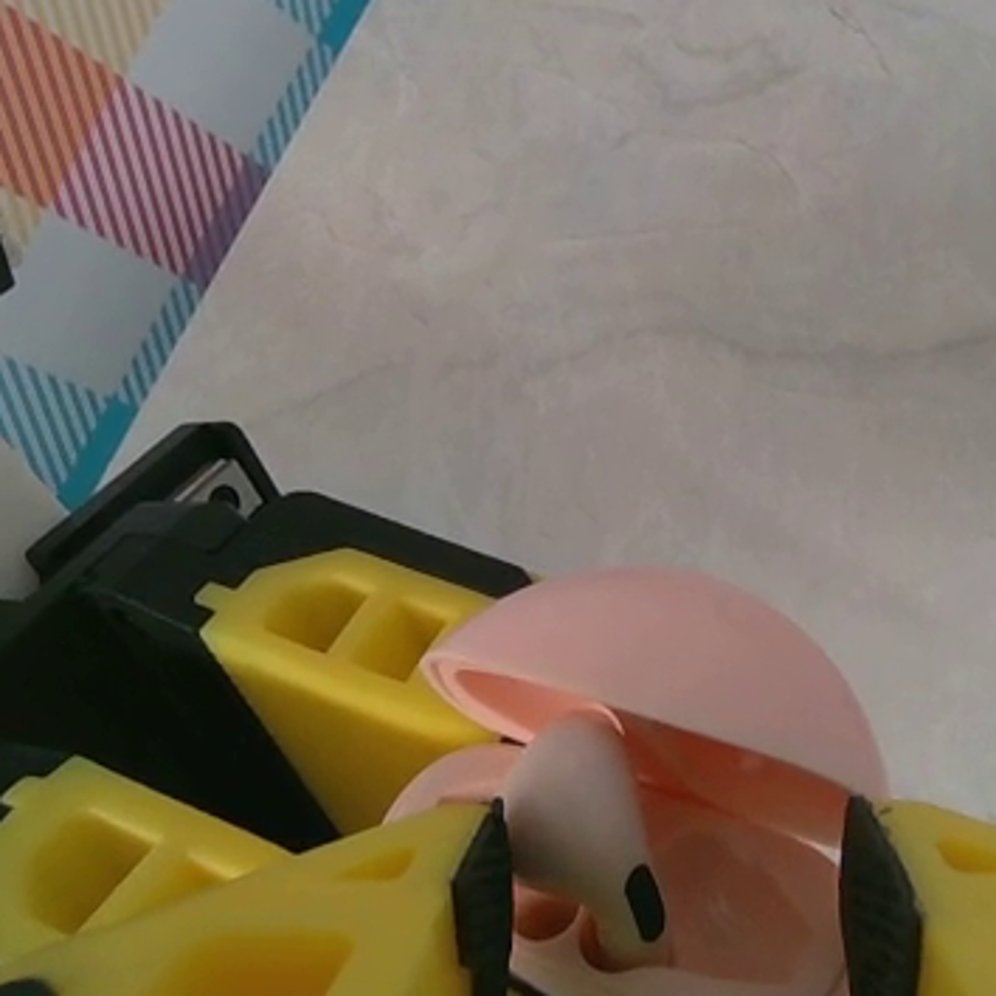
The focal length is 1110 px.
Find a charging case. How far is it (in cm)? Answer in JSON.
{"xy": [735, 713], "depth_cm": 9.4}
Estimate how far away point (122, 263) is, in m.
0.667
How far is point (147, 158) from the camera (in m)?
0.656
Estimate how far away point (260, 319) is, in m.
0.603
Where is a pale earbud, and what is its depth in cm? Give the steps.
Location: (572, 792)
Edges: (551, 726), (608, 967)
Size in the image = √((608 − 551)² + (967 − 726)²) = 248 px
Actual size ≈ 2.1 cm
Distance from the camera = focal length × actual size ÷ size in the image = 1110 × 2.1 ÷ 248 = 9.4 cm
